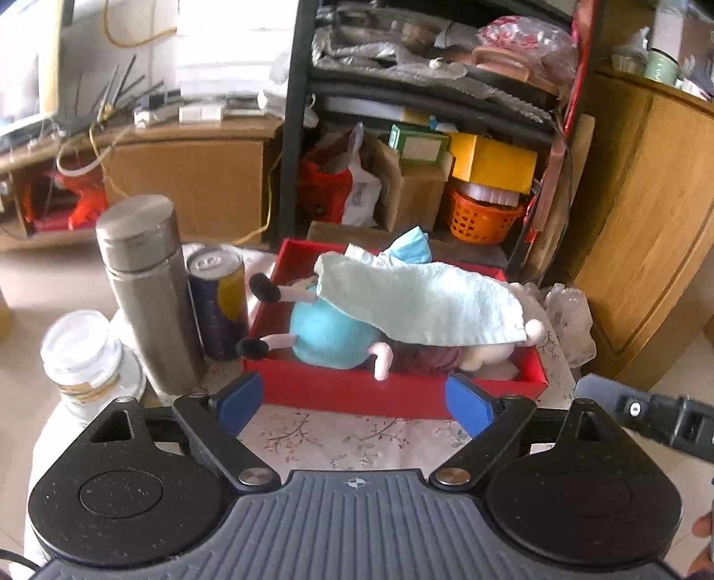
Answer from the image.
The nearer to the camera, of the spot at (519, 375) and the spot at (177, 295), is the spot at (177, 295).
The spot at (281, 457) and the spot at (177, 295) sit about 16 centimetres from each other.
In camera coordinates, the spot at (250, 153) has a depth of 58 centimetres.
